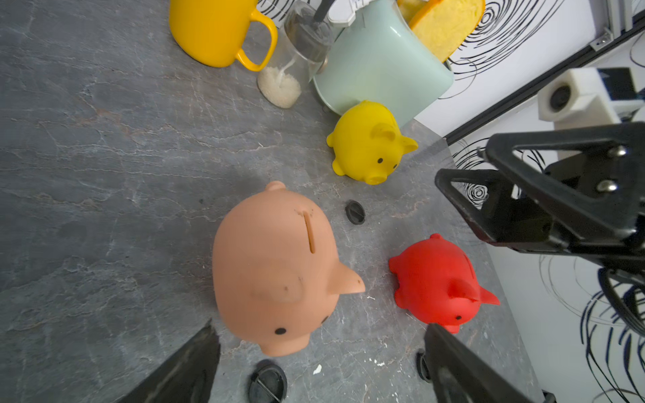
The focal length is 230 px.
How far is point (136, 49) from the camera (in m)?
0.246
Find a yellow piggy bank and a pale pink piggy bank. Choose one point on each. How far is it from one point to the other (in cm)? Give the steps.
Yellow piggy bank: pixel (368, 141), depth ≈ 31.2 cm
Pale pink piggy bank: pixel (281, 276), depth ≈ 13.9 cm
Offset across the image ≈ 15.2 cm
Depth offset = 31.2 - 13.9 = 17.3 cm
Total distance = √(offset across the image² + depth offset²) = √(15.2² + 17.3²) = 23.0 cm
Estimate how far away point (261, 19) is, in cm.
26.1
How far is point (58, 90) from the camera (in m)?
0.192
